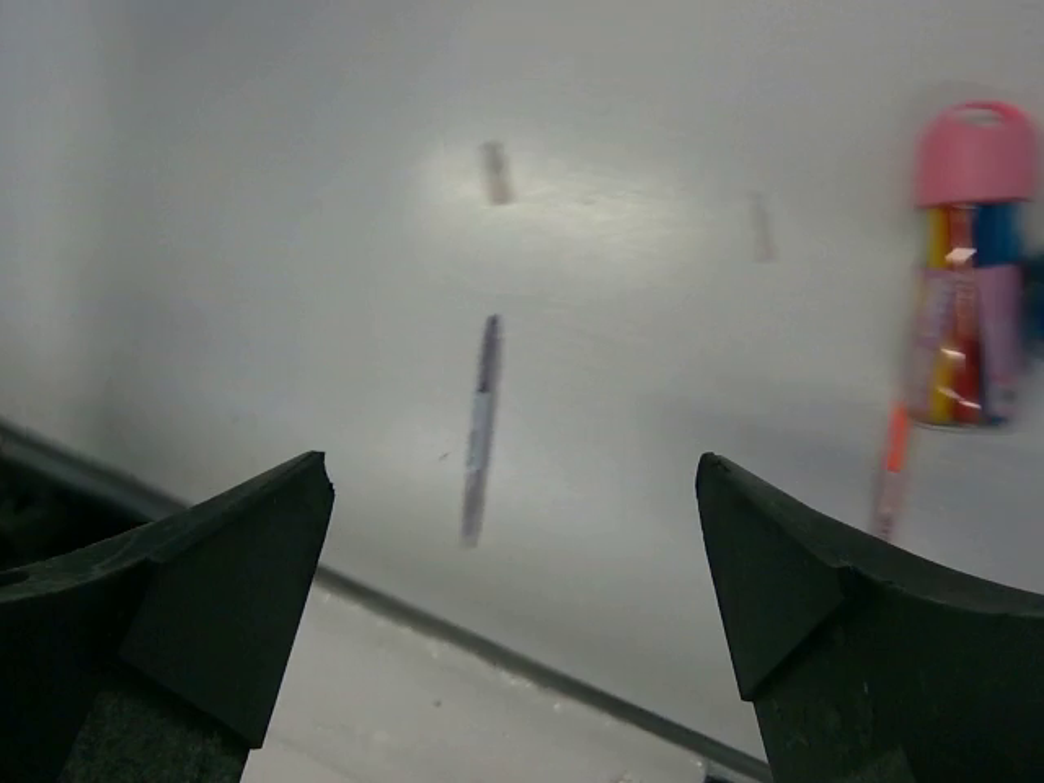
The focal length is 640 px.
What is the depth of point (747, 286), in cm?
32.0
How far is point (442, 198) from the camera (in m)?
0.37
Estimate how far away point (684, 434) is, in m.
0.34
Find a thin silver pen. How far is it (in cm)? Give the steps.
Pixel: (480, 428)
Opposite edges: (467, 545), (496, 316)
Apparent size = sqrt((496 - 467)^2 + (545 - 316)^2) = 231 px
Actual size: about 14.5 cm
Depth = focal length * actual size / apparent size = 640 * 14.5 / 231 = 40.2 cm
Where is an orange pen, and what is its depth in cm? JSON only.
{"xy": [893, 475], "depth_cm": 31.1}
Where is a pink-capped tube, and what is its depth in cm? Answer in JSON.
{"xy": [966, 261], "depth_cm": 25.4}
